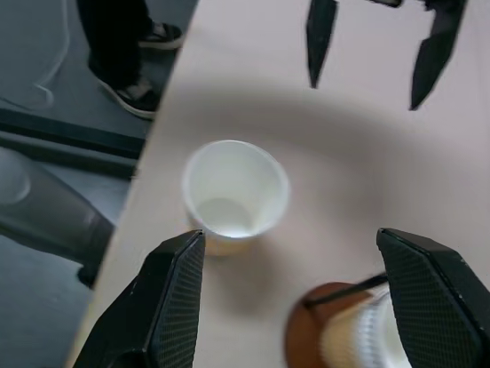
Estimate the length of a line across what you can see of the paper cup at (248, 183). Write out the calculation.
True size ≈ 7.6 cm
Opposite edges: (188, 215), (282, 166)
Size in the image = √((282 - 188)² + (215 - 166)²) = 106 px
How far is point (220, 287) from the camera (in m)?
0.29
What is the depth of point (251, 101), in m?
0.38
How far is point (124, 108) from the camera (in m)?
1.17
